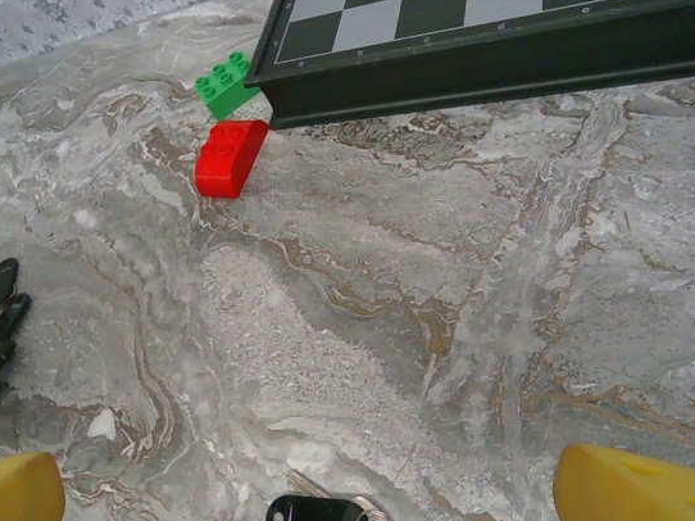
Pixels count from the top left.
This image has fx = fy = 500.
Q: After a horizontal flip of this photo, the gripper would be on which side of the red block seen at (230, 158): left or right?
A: left
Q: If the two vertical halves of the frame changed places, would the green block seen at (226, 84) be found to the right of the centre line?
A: yes
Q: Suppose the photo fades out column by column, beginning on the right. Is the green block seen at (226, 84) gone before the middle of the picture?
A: no
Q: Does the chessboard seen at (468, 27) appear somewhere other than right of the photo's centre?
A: no
